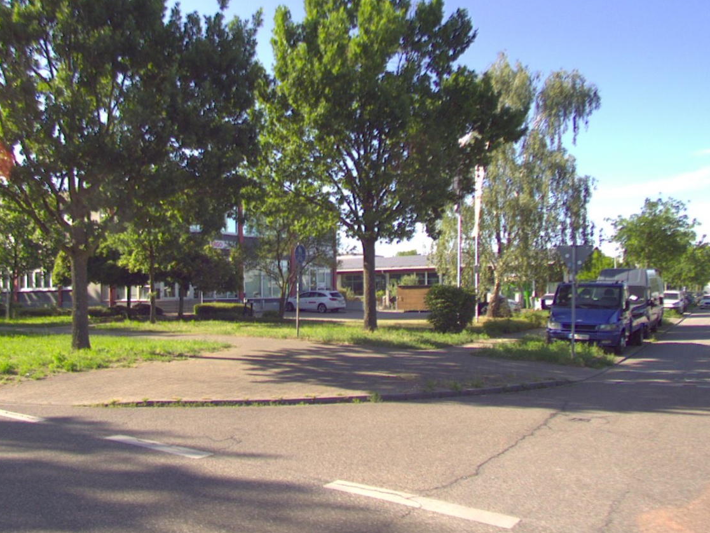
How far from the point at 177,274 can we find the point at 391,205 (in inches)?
540

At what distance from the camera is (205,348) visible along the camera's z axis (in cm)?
1665

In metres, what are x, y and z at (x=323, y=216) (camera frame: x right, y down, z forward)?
(-1.24, -1.86, 24.74)

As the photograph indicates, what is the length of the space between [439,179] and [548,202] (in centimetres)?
1255

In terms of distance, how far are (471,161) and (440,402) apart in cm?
1270

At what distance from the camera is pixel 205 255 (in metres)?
30.5

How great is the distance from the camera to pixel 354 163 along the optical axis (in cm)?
1904

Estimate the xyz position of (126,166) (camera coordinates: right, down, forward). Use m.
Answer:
(-5.28, -2.27, 14.19)

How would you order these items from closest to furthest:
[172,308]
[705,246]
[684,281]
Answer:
[172,308] < [705,246] < [684,281]

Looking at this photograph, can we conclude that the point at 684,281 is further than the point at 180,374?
Yes

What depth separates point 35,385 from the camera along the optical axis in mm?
10761

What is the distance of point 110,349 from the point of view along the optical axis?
1676cm

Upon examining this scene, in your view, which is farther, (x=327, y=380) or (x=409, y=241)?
(x=409, y=241)

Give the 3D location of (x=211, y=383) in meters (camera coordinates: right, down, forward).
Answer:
(-2.52, 2.01, 10.92)

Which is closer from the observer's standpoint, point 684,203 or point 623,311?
point 623,311

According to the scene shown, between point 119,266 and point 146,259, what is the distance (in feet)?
4.42

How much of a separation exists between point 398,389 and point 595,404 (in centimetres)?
286

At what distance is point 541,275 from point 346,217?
1575cm

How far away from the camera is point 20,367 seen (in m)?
12.5

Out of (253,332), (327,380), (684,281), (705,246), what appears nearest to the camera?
(327,380)

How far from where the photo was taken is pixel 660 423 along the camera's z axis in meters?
8.40

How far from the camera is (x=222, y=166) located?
13.6 m

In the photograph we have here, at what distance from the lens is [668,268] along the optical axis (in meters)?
48.3
